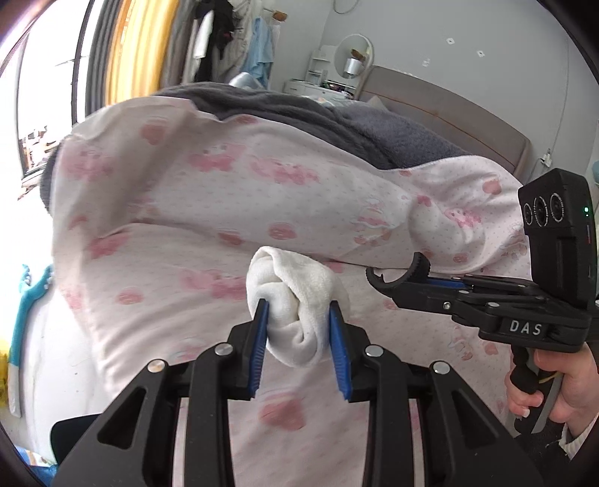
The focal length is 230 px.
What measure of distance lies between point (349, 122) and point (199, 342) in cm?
41.0

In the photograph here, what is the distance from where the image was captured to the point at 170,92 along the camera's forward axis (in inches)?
8.40

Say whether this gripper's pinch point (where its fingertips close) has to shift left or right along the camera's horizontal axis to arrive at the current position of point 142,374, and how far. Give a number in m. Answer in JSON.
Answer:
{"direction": "left", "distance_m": 0.053}

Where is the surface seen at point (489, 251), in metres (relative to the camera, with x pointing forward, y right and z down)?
(0.252, 0.281, 0.005)

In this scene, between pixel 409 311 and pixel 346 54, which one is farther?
pixel 346 54

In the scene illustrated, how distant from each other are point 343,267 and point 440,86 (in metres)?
2.06

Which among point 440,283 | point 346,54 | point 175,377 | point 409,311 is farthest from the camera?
point 346,54

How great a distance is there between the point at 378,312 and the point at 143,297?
0.762 feet

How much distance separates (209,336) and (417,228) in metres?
0.28

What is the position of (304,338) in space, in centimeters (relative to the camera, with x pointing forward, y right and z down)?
(10.3, 0.3, 4.3)

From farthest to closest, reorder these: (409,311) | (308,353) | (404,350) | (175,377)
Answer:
(409,311)
(404,350)
(308,353)
(175,377)

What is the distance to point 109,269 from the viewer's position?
0.19 metres

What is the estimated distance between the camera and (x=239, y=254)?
0.824 feet

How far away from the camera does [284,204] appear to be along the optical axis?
24.6cm

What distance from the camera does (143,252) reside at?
0.695 ft

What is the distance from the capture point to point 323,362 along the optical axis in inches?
6.49

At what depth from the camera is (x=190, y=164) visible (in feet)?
0.79

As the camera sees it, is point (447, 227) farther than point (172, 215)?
Yes

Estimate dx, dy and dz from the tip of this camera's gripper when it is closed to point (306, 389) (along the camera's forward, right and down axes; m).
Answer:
(0.013, 0.006, 0.067)

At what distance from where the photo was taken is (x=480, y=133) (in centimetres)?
114.7

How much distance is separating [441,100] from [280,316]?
205.8cm

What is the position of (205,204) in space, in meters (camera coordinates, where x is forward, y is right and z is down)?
(0.238, -0.102, -0.048)

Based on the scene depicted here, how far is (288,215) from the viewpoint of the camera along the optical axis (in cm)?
24.8

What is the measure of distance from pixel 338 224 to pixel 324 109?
0.887 ft

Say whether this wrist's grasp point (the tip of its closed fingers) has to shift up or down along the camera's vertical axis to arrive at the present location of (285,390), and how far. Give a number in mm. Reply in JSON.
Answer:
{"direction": "down", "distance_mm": 65}

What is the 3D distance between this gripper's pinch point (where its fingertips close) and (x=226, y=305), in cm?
8.6
